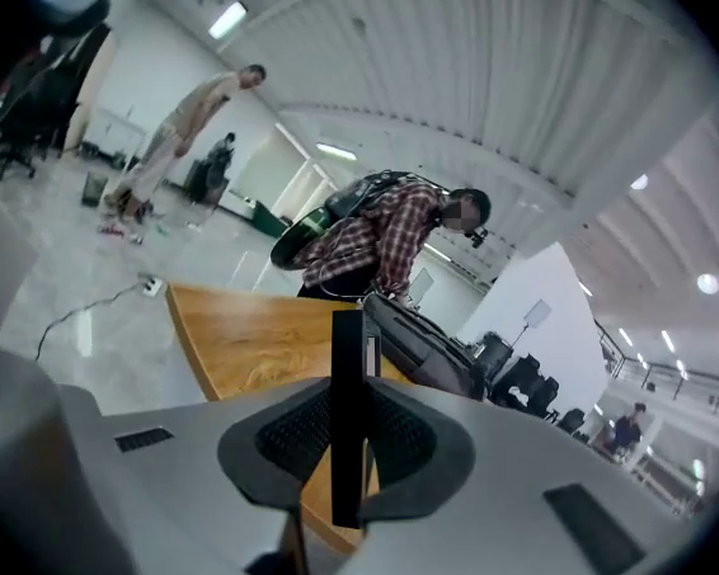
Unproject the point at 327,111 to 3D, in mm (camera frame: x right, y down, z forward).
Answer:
(-559, -3207, 2697)

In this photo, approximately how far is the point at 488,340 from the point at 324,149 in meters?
5.185

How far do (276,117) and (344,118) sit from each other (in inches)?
90.97

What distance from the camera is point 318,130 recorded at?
3593 millimetres

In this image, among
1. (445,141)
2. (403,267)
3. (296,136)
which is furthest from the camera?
(296,136)

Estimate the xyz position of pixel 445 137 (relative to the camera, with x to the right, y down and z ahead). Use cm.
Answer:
(111.4, -190.2, 196.1)

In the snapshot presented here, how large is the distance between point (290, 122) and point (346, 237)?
5.122m

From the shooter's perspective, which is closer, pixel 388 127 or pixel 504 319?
pixel 388 127

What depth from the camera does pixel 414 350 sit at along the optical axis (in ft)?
1.387

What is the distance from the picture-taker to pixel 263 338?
24.7 centimetres

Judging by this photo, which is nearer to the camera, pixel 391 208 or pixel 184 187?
pixel 391 208

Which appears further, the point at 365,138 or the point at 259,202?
the point at 259,202

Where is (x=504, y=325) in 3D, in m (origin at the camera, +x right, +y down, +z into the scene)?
(2.556, 0.678, 2.913)

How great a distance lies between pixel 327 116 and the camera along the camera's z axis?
2695 mm

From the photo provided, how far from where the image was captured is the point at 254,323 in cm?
26.0

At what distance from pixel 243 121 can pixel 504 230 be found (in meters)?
5.830

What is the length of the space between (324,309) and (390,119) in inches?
122.54

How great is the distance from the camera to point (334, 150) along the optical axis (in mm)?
3635

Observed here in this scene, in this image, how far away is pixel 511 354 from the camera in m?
2.696

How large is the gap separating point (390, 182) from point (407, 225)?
0.225 meters

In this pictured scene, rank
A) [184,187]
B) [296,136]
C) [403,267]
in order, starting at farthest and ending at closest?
[296,136] → [184,187] → [403,267]

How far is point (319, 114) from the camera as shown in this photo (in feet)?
9.036

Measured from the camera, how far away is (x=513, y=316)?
287.5 centimetres
